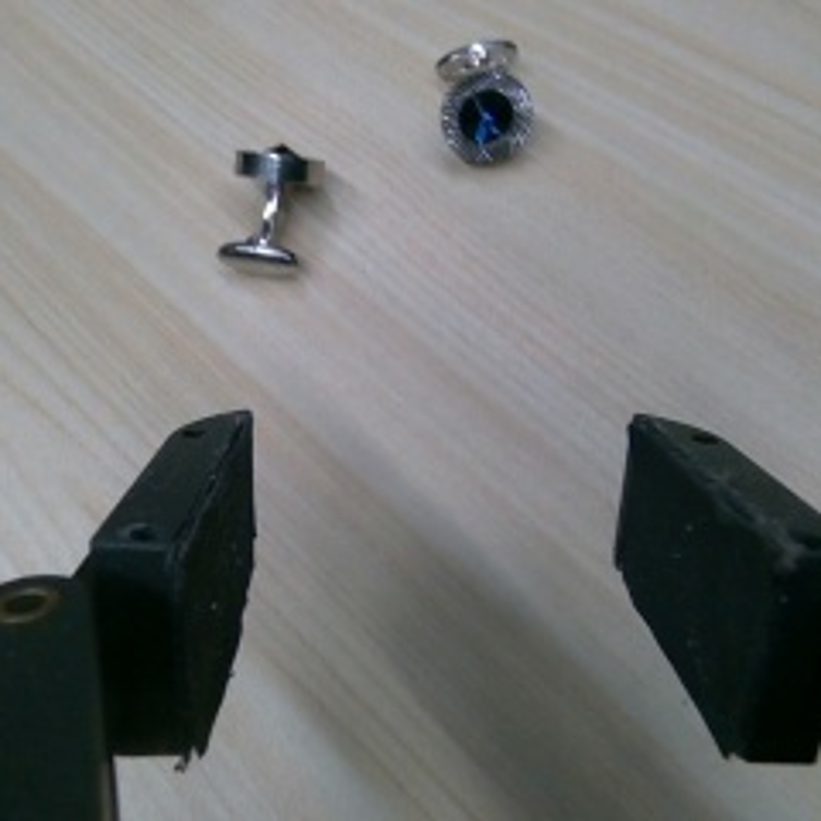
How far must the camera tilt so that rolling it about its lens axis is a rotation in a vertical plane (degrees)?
about 71 degrees
